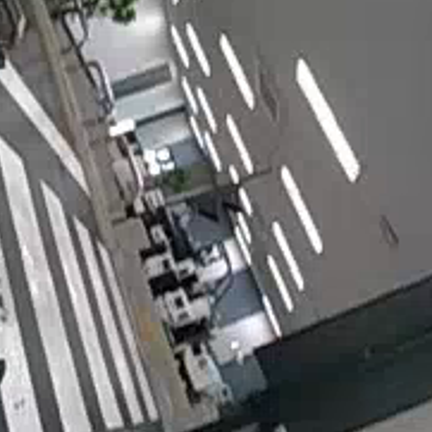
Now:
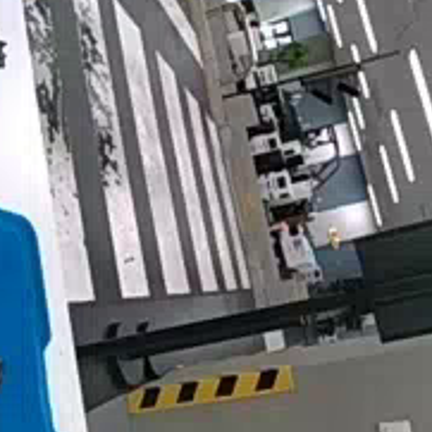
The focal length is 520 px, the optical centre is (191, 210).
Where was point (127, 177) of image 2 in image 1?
[14, 312]
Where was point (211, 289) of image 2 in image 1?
[115, 426]
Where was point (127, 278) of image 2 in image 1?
[18, 426]
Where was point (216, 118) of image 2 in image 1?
[107, 243]
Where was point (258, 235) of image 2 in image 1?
[162, 359]
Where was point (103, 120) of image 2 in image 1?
out of view
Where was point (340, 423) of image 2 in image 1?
out of view
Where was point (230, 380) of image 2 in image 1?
out of view
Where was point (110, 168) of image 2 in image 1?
out of view
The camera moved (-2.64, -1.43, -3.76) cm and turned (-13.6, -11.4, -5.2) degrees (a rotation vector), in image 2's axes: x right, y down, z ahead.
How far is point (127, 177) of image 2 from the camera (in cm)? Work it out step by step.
Same point in image 1: (14, 312)
Lens distortion: small
Without the rotation = (14, 312) rotated by (13.6, 11.4, 5.2) degrees = (123, 174)
Shift in x = 123 - 127 = -4 px, too small to triangulate
Depth by eye ~ 320.1 cm
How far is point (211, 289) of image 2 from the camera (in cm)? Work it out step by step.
Same point in image 1: (115, 426)
Lens distortion: small
Without the rotation = (115, 426) rotated by (13.6, 11.4, 5.2) degrees = (208, 288)
Shift in x = 208 - 211 = -3 px, too small to triangulate
Depth by eye ~ 454.6 cm
